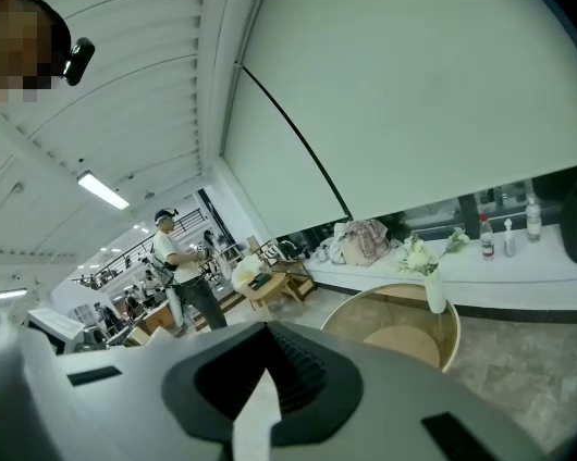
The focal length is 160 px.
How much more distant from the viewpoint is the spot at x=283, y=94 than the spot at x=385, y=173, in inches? 7.8
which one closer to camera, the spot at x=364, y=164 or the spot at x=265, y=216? spot at x=364, y=164
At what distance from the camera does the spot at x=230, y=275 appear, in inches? 149.0
